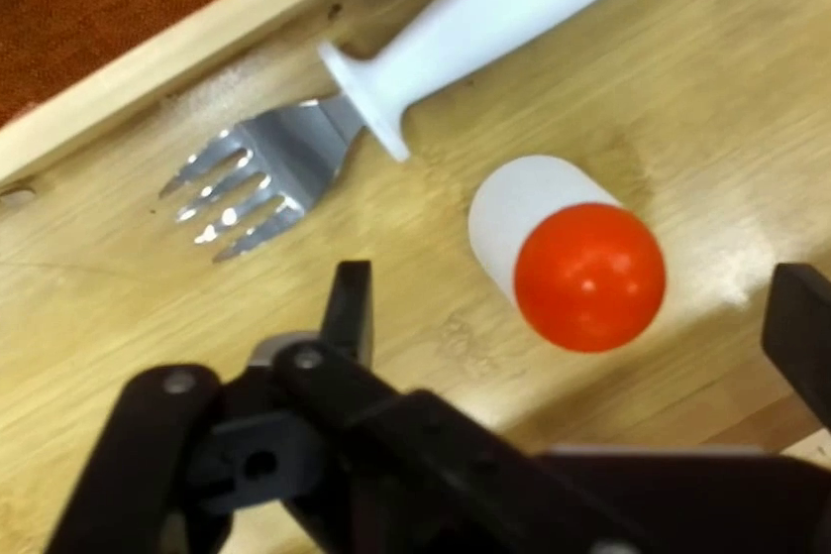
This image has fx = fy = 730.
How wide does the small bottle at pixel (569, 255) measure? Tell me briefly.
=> Side to side, the width of the small bottle at pixel (569, 255) is about 28 mm.
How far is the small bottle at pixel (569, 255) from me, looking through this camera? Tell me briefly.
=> The range from the camera to the small bottle at pixel (569, 255) is 130 mm.
